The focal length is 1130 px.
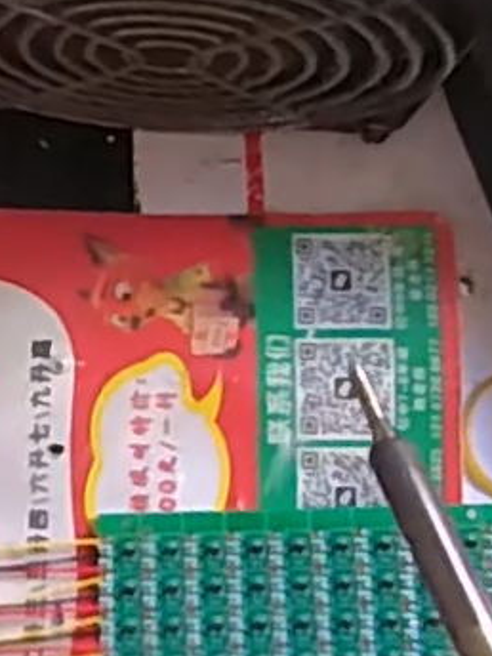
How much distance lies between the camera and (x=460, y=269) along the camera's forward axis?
28.8 centimetres

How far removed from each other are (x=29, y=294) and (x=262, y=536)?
0.263ft

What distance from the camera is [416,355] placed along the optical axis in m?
0.28

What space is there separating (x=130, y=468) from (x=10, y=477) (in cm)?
2.9

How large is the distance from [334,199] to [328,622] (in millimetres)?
101

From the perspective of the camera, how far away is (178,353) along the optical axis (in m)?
0.28

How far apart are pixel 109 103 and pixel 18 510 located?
10.0 cm

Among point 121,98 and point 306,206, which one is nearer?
point 121,98

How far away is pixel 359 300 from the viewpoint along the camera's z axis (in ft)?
0.93

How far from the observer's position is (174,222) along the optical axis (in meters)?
0.28

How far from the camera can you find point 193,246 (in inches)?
11.17

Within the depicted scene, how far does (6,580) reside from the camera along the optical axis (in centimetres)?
27.3

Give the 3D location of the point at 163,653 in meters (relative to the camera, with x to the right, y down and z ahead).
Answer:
(-0.020, 0.075, 0.271)

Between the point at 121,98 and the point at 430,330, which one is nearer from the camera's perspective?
the point at 121,98

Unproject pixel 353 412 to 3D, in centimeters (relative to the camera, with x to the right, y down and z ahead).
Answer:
(2.6, 2.0, 28.0)

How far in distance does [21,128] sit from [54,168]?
0.01 meters

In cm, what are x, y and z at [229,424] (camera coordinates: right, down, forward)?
(-0.4, 2.3, 27.9)

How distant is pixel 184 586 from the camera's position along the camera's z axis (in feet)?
0.90

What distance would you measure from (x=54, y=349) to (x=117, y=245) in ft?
0.10

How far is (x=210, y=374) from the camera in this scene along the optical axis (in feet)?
0.92
